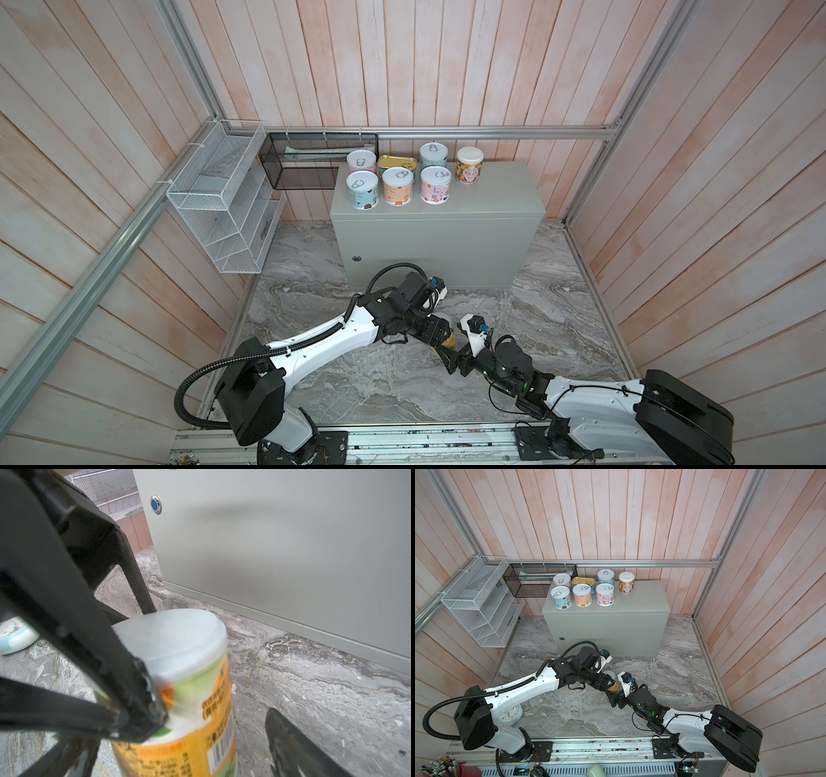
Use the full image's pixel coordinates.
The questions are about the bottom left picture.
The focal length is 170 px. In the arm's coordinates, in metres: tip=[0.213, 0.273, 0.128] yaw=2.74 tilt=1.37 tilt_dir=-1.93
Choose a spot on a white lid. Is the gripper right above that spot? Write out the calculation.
White lid: pixel (188, 652)
Spot straight below the gripper: (180, 718)
Gap right in the image ≈ 0.013 m
Gap up in the image ≈ 0.001 m
Image right, in the arm's axes = (cos(yaw), sin(yaw)) = (cos(2.74), sin(2.74)) = (-0.920, 0.391)
Image up, in the arm's axes = (-sin(yaw), cos(yaw)) = (-0.391, -0.920)
Move = gap right · image right + gap up · image up = 0.013 · (-0.920, 0.391) + 0.001 · (-0.391, -0.920) = (-0.012, 0.004) m
New position = tip + move = (0.213, 0.273) + (-0.012, 0.004) = (0.201, 0.277) m
Length of the move = √((-0.012)² + 0.004²) = 0.013 m
Lined up (within 0.02 m)? 0.013 < 0.02, so yes
